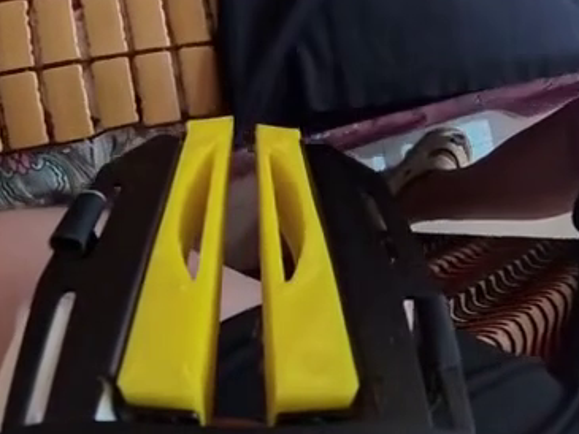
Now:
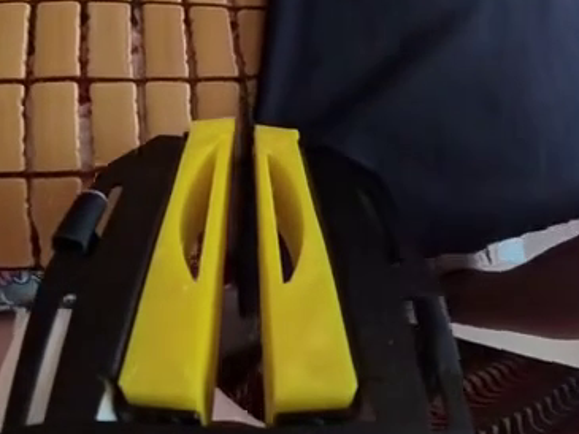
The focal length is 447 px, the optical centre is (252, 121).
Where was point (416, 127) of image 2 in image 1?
[347, 7]
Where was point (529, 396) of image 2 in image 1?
[499, 265]
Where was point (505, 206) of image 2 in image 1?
[434, 76]
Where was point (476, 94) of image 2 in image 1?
out of view
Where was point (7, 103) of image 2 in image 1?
[14, 16]
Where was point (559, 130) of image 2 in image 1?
[479, 9]
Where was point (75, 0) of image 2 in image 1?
out of view
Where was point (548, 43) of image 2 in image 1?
out of view
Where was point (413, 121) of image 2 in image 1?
[344, 2]
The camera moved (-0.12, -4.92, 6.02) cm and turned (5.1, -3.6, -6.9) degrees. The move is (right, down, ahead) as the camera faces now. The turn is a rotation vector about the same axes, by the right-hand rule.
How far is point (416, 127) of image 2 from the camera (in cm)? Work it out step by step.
Same point in image 1: (347, 7)
Lens distortion: too large to triangulate
Estimated depth ~ 26.1 cm
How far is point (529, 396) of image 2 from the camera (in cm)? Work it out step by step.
Same point in image 1: (499, 265)
Lens distortion: too large to triangulate
Estimated depth ~ 37.1 cm
